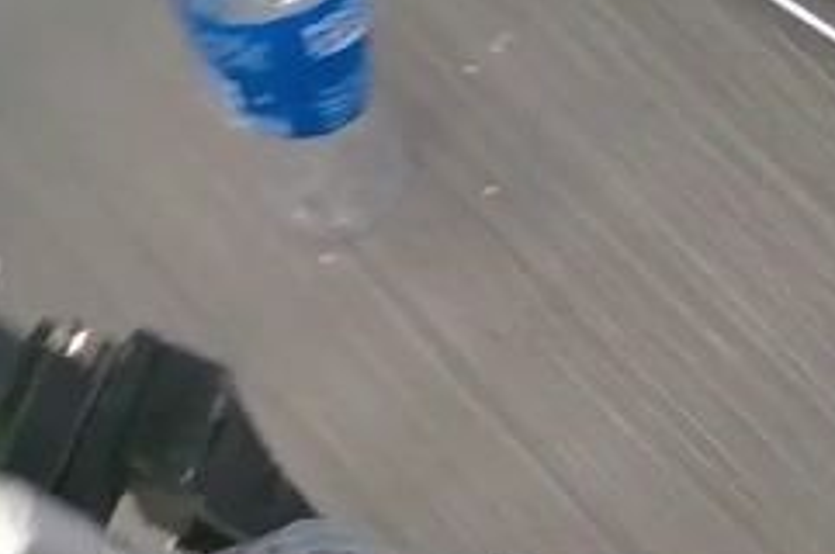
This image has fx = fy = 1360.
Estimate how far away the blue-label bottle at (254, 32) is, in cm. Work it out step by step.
Physical span ≈ 5.5 cm
Opposite edges: (192, 44), (369, 12)
Span in pixels = √((369 − 192)² + (44 − 12)²) = 180 px
Distance from the camera = focal length × physical span ÷ span in pixels = 1360 × 5.5 ÷ 180 = 41.6 cm
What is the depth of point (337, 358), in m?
0.552
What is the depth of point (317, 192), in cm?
51.9
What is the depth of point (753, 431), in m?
0.525
